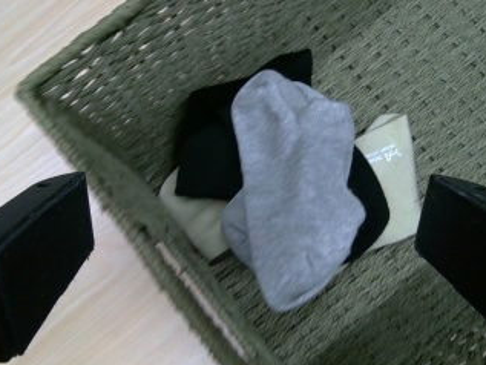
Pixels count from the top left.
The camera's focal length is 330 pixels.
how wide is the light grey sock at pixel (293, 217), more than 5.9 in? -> No
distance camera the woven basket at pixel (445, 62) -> 10.2 in
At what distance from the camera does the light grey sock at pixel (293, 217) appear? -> 6.5 in
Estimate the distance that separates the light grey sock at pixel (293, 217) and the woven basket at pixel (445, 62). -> 7.9 in
